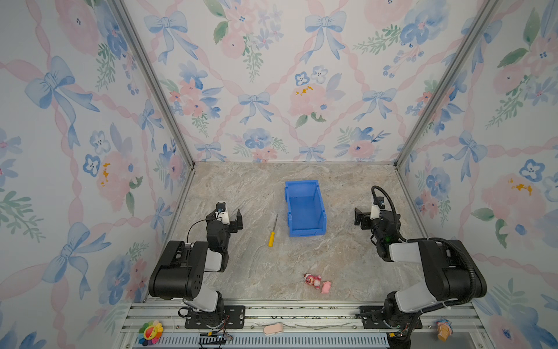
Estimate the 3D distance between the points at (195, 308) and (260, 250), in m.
0.363
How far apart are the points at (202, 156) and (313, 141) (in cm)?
62.5
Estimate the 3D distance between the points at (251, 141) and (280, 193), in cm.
31.8
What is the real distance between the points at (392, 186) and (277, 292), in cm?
77.0
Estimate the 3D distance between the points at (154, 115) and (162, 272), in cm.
72.3
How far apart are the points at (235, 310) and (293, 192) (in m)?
0.567
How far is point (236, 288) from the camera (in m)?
0.820
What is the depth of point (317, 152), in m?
1.210
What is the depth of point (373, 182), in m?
1.141
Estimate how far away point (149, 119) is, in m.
0.890
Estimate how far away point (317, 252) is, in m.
0.907
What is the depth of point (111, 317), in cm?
68.9
